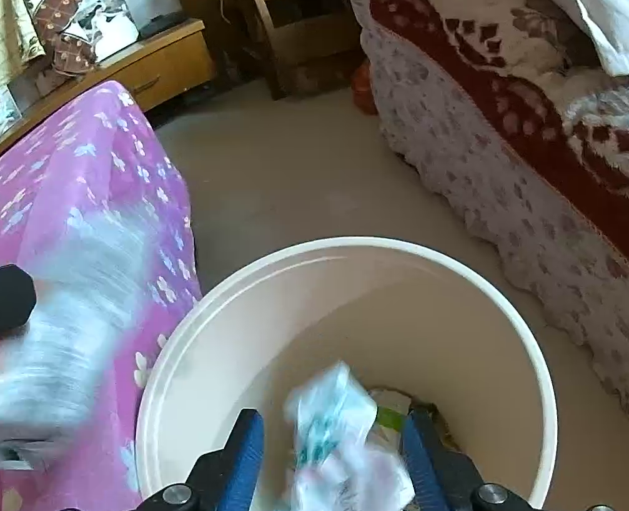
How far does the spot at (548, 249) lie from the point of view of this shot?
From the lens, the spot at (548, 249) is about 18.6 inches away.
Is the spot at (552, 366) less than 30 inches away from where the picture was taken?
yes
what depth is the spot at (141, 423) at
The camera sees the spot at (141, 423) at a depth of 8.7 inches.
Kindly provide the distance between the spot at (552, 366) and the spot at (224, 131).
The vector from the spot at (552, 366) to the spot at (224, 131) has a length of 49.2 inches.
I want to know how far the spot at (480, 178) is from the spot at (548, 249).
The straight-line distance between the spot at (480, 178) and the spot at (548, 249) is 6.6 inches.
